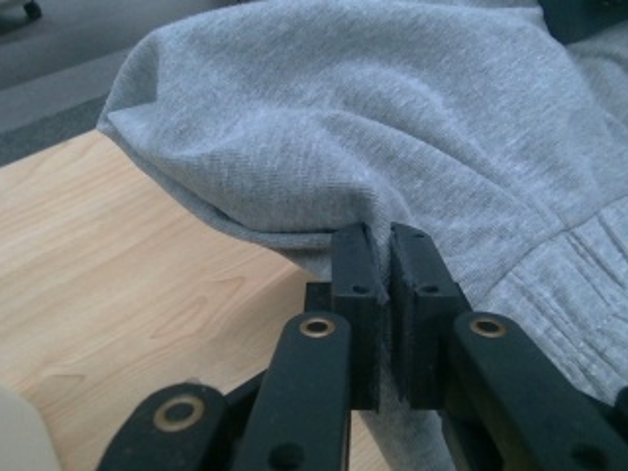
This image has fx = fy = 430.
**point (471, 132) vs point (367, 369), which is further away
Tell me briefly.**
Between point (471, 132) and point (367, 369), the one lying at greater depth is point (471, 132).

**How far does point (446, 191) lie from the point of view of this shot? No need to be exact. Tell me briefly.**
Looking through the camera, point (446, 191) is about 12 cm away.

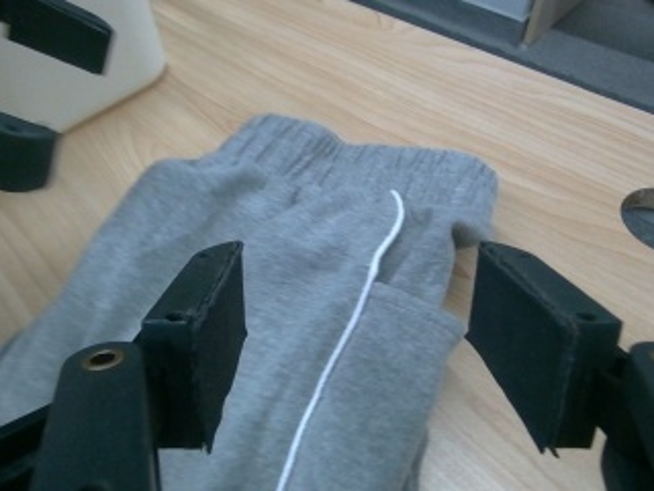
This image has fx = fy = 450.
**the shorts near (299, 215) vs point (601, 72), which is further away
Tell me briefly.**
Between the shorts near (299, 215) and point (601, 72), the one lying at greater depth is point (601, 72).

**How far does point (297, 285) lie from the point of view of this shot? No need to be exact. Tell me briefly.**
Looking through the camera, point (297, 285) is about 19 cm away.

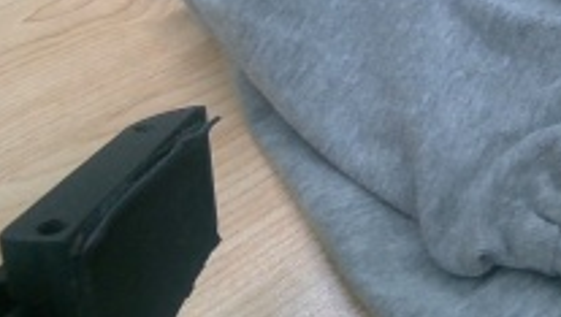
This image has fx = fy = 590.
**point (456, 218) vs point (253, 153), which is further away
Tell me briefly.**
Between point (456, 218) and point (253, 153), the one lying at greater depth is point (253, 153).

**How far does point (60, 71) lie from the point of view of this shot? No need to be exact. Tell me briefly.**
Looking through the camera, point (60, 71) is about 18 cm away.

